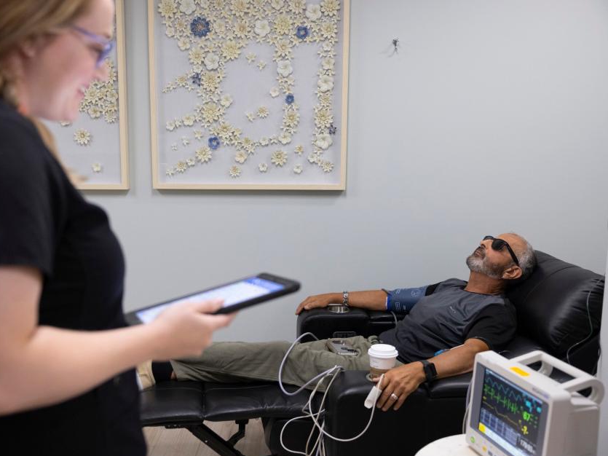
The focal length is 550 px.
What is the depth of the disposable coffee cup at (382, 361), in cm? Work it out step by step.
Edges: (377, 343), (377, 378)
Physical size ≈ 12.4 cm
Size in the image = 378 - 343 = 35 px
Distance = focal length · physical size / size in the image = 550 · 12.4 / 35 = 194.9 cm
